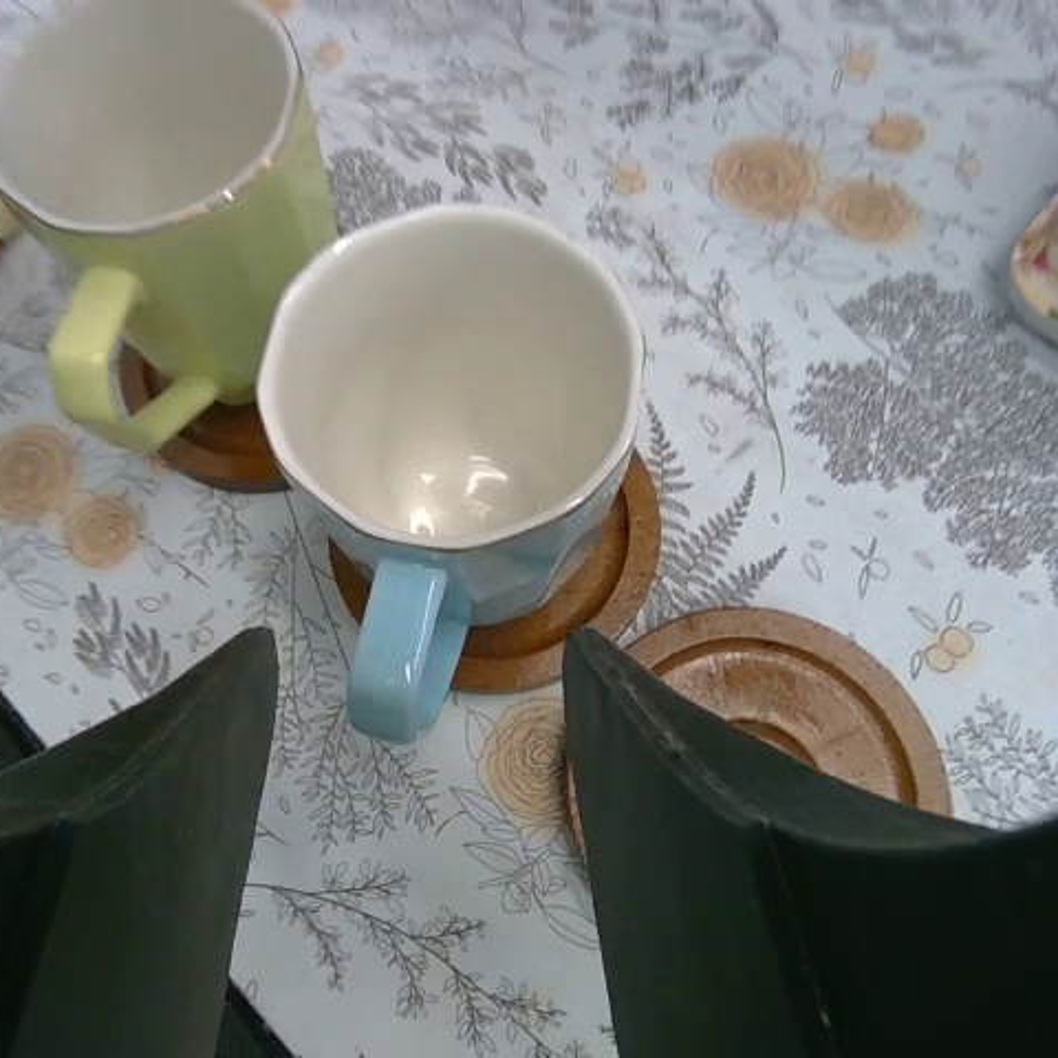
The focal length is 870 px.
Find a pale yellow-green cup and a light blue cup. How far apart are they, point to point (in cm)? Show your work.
Pale yellow-green cup: pixel (162, 177), depth ≈ 25.9 cm
Light blue cup: pixel (459, 400), depth ≈ 25.2 cm
Offset across the image ≈ 11.3 cm
Depth offset = 25.9 - 25.2 = 0.7 cm
Straight-line distance = √(offset across the image² + depth offset²) = √(11.3² + 0.7²) = 11.3 cm
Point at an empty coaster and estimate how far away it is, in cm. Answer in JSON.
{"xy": [801, 693], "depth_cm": 26.3}
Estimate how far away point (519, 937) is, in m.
0.26
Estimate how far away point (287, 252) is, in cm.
23.5
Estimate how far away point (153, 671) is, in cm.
29.3
